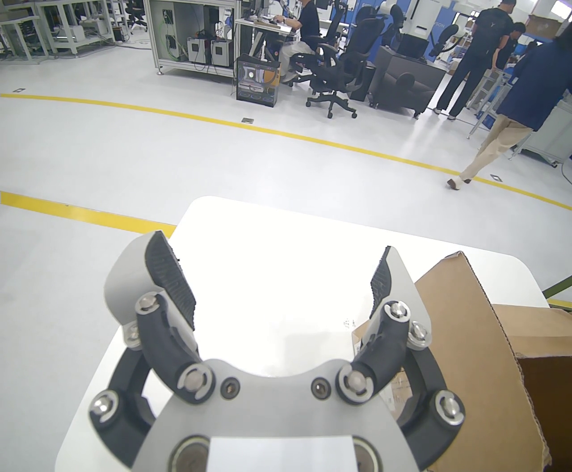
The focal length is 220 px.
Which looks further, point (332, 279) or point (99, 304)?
point (99, 304)

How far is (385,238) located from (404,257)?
6.8cm

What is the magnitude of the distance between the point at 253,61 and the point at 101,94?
5.602ft

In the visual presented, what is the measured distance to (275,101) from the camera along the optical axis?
258.1 cm

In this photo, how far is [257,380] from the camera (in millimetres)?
60

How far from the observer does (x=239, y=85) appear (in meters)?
2.426

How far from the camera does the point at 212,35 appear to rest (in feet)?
8.508

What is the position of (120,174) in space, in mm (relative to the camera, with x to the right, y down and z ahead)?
(-1115, -450, 1464)

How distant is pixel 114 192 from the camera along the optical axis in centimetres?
135.2

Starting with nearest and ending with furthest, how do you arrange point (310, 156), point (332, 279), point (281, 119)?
1. point (332, 279)
2. point (310, 156)
3. point (281, 119)

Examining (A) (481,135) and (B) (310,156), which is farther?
(A) (481,135)

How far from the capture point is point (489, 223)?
1705 millimetres

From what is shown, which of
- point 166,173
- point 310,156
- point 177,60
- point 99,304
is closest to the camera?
point 99,304

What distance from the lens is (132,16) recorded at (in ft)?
12.594

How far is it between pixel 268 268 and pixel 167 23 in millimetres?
3596

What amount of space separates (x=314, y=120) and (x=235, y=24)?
1.453 m

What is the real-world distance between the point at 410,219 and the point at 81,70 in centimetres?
430.6

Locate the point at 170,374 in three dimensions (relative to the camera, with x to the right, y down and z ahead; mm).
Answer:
(-33, 41, 62)

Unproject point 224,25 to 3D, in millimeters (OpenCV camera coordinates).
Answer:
(-722, -2813, 2652)

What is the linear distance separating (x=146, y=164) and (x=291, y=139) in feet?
4.191

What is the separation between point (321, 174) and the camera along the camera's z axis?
177.2cm

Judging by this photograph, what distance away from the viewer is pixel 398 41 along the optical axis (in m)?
2.608
